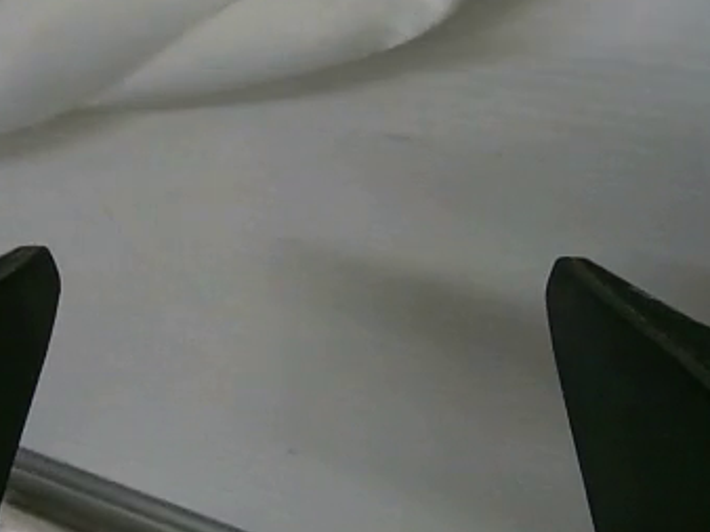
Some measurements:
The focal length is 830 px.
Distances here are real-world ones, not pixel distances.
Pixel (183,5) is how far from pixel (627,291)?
165 mm.
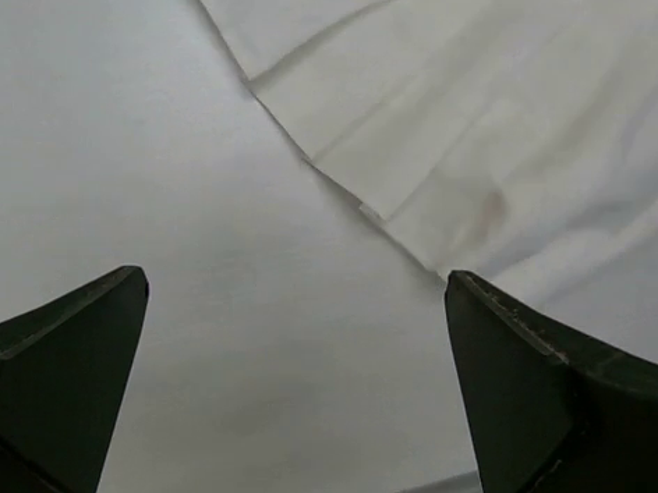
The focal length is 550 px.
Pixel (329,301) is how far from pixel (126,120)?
177 mm.
